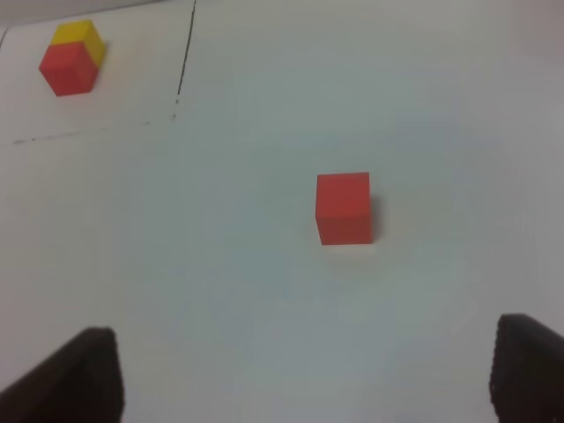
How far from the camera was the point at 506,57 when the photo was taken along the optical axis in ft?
1.731

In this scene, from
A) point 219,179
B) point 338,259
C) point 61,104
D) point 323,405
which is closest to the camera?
point 323,405

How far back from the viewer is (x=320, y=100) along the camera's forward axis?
0.533 metres

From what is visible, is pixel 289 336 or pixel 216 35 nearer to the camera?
pixel 289 336

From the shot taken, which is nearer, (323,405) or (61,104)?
(323,405)

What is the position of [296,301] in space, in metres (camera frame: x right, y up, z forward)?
(0.009, -0.067, 0.399)

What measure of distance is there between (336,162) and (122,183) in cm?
20.1

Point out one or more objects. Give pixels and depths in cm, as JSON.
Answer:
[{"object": "red block", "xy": [344, 209], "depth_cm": 39.5}]

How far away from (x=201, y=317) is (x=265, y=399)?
0.267 ft

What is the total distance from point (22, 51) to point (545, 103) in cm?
60.1

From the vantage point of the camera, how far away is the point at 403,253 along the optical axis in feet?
1.348

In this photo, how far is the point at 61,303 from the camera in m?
0.432

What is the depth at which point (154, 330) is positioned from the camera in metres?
0.403

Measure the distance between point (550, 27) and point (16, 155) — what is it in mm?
556

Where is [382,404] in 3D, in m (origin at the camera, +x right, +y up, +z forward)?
(0.063, -0.123, 0.345)

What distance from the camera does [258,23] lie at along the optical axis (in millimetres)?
633

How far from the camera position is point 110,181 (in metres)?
0.509

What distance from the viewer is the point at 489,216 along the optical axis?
0.419m
